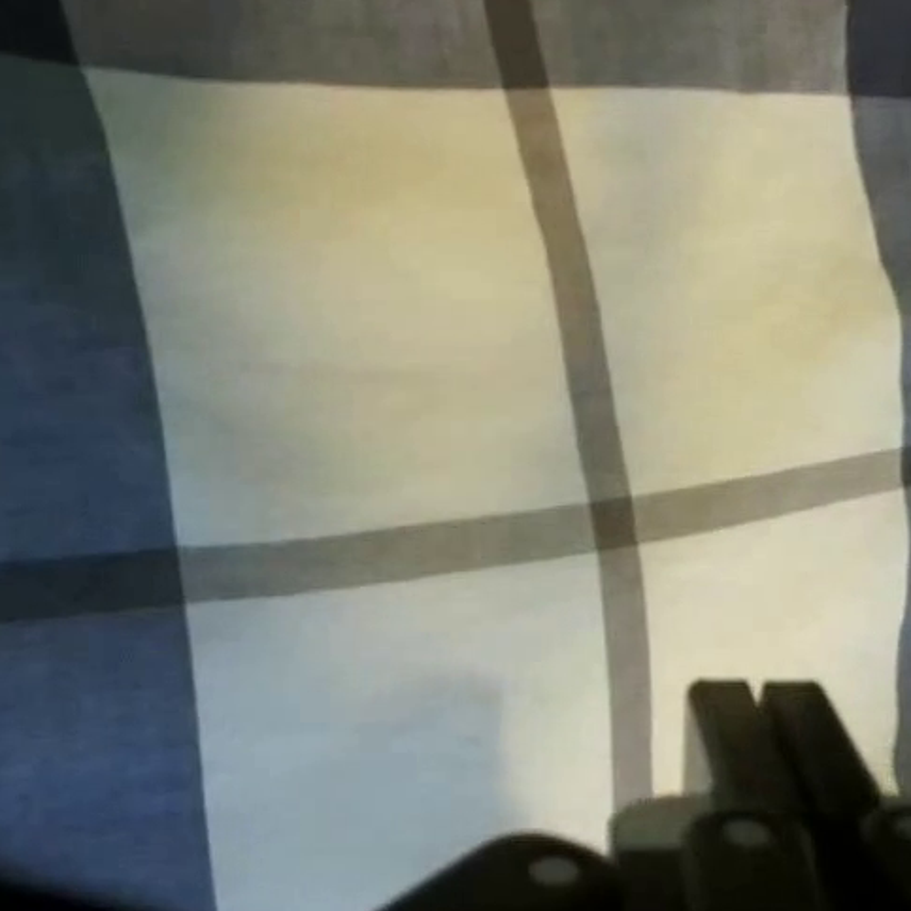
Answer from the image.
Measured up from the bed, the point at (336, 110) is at 0mm.
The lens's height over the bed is 207mm.
